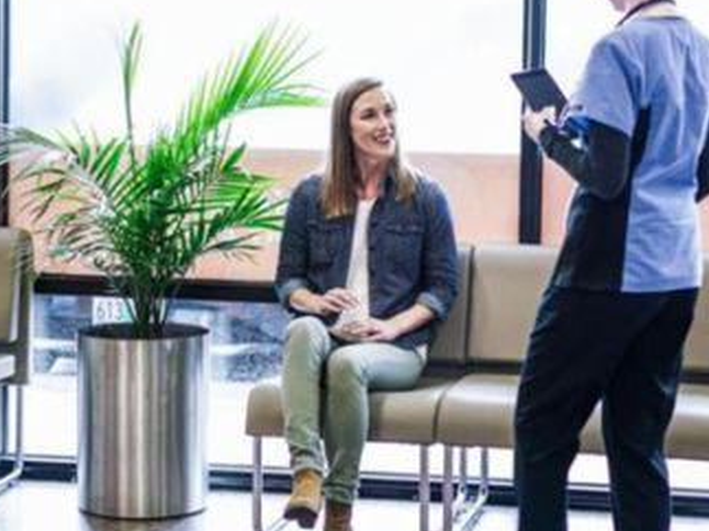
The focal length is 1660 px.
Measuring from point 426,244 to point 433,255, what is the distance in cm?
3

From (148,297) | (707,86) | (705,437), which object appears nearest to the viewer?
(707,86)

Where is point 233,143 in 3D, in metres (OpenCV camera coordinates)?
(-0.37, -0.37, 5.06)

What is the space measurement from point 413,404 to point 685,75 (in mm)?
1337

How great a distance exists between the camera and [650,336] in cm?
330

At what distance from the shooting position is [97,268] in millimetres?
4913

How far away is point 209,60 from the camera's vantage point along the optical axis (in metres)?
5.14

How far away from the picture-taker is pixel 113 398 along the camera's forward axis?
4.68 meters

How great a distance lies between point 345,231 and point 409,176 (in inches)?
8.9

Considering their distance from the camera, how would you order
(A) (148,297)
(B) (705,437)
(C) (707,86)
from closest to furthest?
(C) (707,86) → (B) (705,437) → (A) (148,297)

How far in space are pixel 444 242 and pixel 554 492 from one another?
125 cm

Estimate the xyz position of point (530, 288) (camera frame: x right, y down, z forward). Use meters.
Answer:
(0.50, 0.07, 4.70)

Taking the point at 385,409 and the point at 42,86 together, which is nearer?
the point at 385,409

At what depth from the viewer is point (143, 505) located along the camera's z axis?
4716mm

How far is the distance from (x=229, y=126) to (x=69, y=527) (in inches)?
47.9

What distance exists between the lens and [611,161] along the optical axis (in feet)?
10.3

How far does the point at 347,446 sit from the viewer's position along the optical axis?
13.7 feet

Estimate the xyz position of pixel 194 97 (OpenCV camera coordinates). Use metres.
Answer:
(-0.46, -0.48, 4.78)

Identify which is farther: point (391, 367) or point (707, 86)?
point (391, 367)

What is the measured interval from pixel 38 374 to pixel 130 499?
2.53 ft

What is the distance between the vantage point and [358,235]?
14.8ft

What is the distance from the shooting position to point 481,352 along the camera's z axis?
4701 mm
